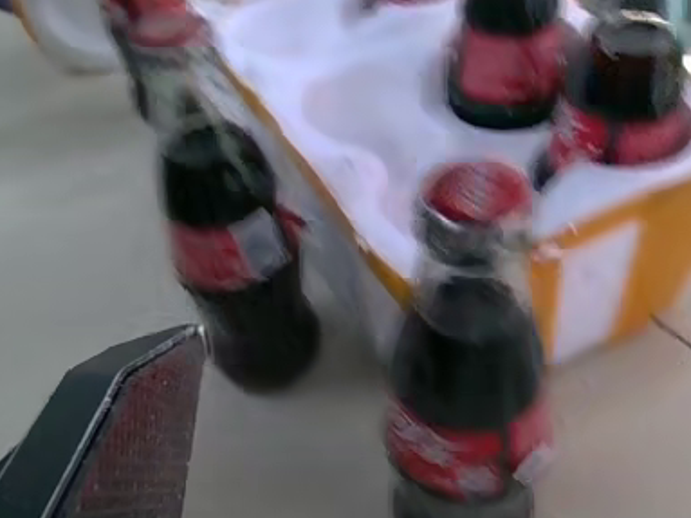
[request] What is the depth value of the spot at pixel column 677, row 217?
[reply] About 28.3 centimeters
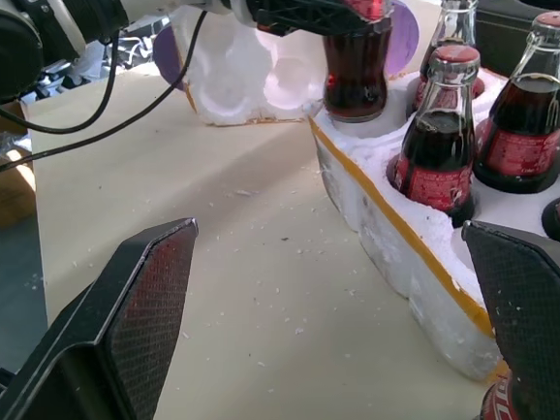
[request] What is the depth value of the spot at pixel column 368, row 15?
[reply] About 26.4 centimeters
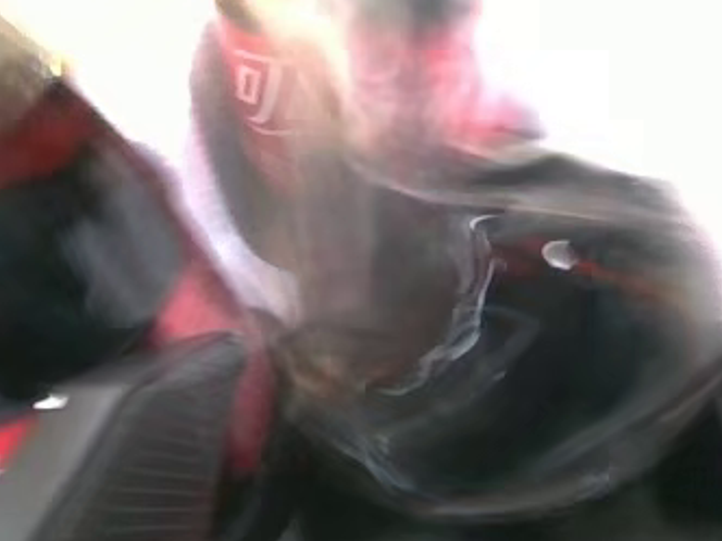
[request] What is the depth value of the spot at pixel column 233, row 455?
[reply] About 9.6 centimeters
